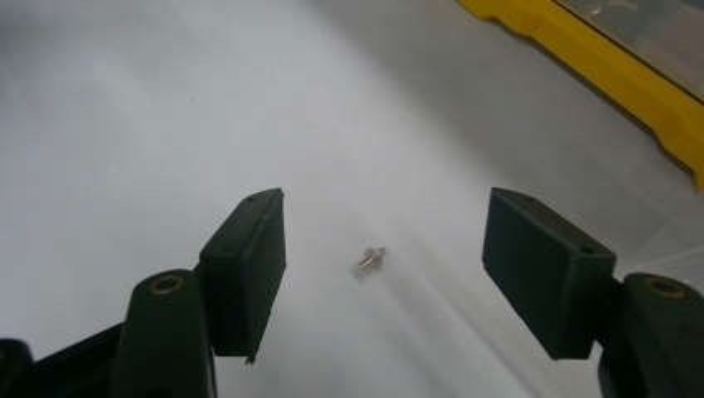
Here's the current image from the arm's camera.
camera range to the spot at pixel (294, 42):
211 mm
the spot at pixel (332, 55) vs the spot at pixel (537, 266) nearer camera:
the spot at pixel (537, 266)
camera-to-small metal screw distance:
157 mm
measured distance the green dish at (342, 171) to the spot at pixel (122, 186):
no green dish in this image
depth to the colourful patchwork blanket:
can't see any colourful patchwork blanket
